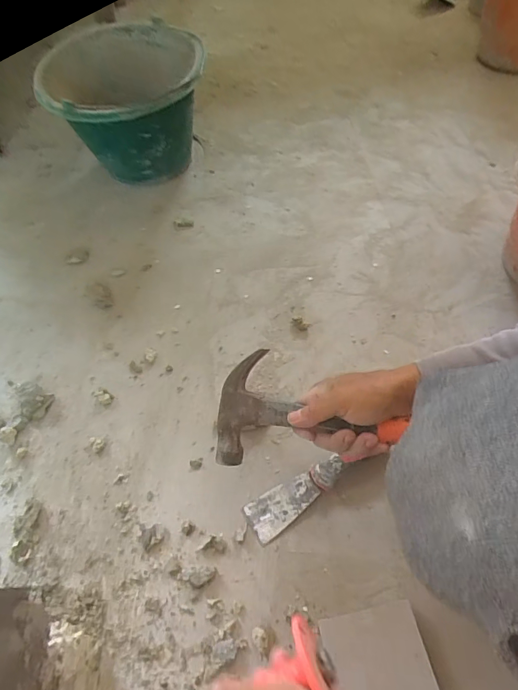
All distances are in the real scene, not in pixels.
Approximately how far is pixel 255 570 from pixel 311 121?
0.80 meters

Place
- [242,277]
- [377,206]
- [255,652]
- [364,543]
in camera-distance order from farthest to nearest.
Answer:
[377,206], [242,277], [364,543], [255,652]

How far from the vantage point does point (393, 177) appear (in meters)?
0.74

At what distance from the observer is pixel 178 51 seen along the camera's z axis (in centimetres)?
66.9

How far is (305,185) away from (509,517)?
27.52 inches

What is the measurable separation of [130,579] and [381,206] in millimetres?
665

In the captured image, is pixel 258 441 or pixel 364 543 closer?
pixel 364 543

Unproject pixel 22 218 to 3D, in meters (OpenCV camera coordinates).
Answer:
(-0.405, -0.216, 0.707)

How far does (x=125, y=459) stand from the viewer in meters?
0.52

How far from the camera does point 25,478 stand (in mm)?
517

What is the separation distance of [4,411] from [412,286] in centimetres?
61.0

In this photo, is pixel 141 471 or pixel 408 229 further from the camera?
pixel 408 229

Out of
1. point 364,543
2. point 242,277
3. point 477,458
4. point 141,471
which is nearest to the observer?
point 477,458

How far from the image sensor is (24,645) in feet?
0.97

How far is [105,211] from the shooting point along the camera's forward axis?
0.70 metres

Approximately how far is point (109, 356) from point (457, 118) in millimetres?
870

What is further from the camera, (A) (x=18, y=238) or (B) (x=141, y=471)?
(A) (x=18, y=238)

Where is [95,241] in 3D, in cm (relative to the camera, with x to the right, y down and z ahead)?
(-26.7, -16.9, 67.6)

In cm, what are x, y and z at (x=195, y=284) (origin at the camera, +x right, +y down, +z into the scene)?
(-10.0, -9.5, 64.7)

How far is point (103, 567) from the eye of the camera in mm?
465

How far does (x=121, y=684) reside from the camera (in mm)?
412

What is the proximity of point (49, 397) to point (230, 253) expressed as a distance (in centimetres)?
34.1

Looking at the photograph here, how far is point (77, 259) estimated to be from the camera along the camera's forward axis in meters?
0.66
